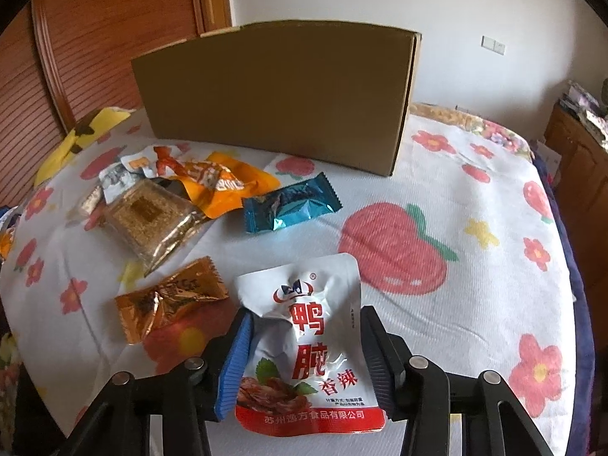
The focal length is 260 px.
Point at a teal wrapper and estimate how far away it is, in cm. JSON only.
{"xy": [296, 203], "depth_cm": 16.8}
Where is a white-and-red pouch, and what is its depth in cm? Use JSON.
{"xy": [306, 380], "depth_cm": 9.7}
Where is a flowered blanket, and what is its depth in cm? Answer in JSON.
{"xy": [454, 243], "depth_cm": 16.2}
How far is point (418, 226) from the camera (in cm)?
17.2
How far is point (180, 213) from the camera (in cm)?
15.7
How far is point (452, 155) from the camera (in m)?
0.237
